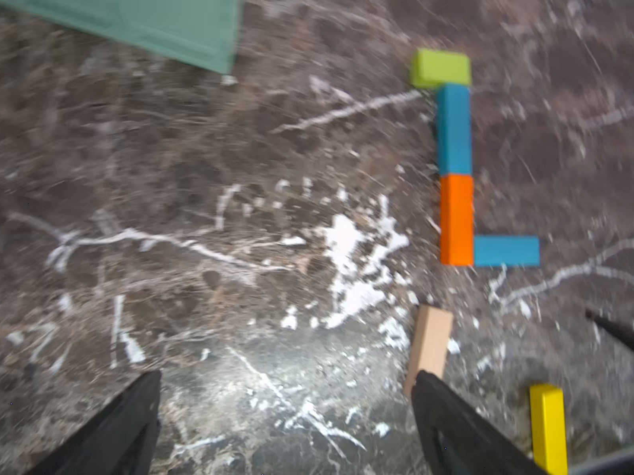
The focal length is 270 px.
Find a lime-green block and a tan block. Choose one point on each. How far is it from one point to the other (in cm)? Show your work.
Lime-green block: pixel (441, 68), depth ≈ 27.7 cm
Tan block: pixel (430, 345), depth ≈ 26.7 cm
Difference across the image ≈ 26.7 cm
Depth difference = 27.7 − 26.7 = 1.0 cm
Total distance = √(difference across the image² + depth difference²) = √(26.7² + 1.0²) = 26.7 cm
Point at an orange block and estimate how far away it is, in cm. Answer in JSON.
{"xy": [456, 219], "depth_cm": 27.8}
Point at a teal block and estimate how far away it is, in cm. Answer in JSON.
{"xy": [454, 129], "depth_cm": 27.9}
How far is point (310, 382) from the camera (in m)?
0.254
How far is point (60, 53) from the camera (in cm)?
21.6
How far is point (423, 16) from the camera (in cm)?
29.3
